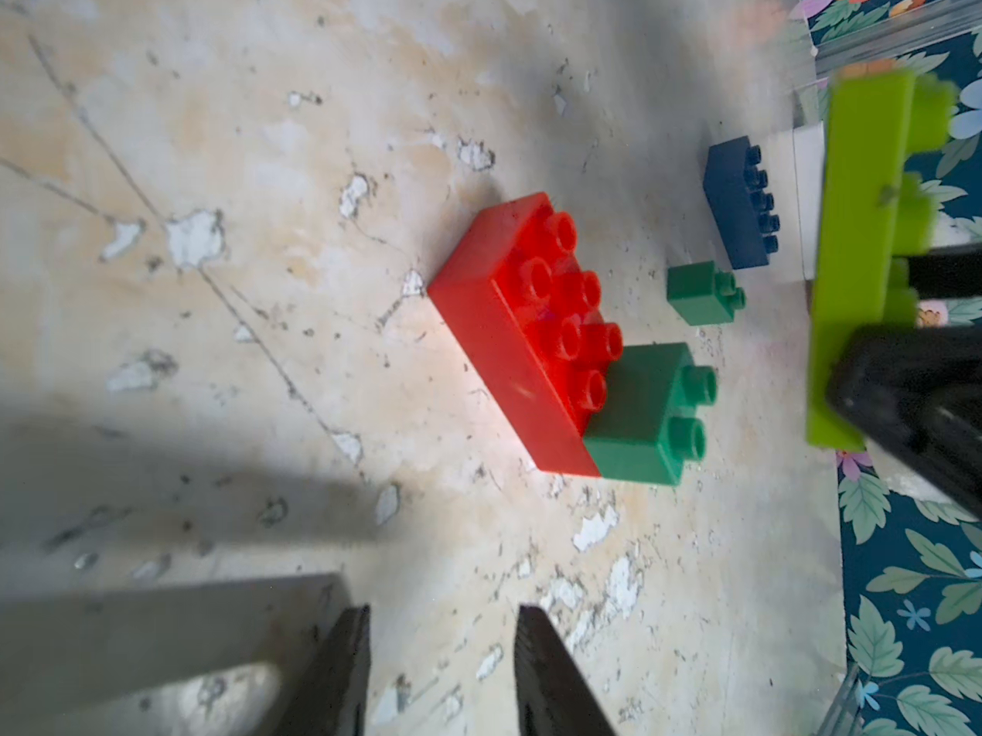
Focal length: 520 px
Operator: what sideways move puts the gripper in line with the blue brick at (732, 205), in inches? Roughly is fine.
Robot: right by 6
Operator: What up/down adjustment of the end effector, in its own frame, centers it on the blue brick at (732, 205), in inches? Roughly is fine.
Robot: up by 1
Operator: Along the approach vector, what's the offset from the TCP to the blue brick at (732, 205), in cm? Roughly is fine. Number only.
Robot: 22
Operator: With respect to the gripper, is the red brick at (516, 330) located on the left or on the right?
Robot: right
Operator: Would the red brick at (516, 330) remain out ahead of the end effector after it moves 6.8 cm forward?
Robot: No.
